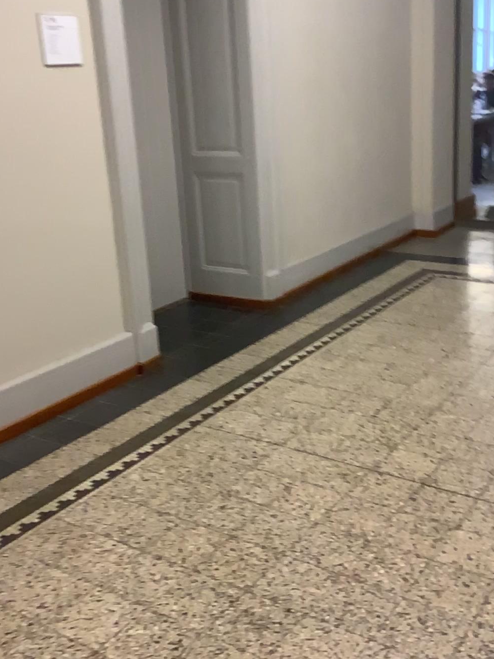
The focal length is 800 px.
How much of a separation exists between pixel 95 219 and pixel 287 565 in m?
2.02

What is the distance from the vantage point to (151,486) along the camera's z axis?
9.76 ft

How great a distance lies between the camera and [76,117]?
361cm

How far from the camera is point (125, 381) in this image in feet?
13.1

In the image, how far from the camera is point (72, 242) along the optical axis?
3.71 metres

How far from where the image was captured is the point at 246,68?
4628mm

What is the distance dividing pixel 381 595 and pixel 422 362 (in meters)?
1.81

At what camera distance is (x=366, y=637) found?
2.15m

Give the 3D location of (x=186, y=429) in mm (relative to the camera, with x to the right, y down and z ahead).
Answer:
(-256, 420, 3401)

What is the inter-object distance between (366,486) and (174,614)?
2.90 feet

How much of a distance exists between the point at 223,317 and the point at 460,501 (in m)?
2.40

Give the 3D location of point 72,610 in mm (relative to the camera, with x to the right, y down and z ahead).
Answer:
(-490, 791, 2336)

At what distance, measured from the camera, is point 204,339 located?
4.48m

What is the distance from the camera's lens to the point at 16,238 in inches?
135

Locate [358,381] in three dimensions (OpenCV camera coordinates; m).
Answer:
(0.53, 0.24, 3.78)

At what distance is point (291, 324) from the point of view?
15.1 feet
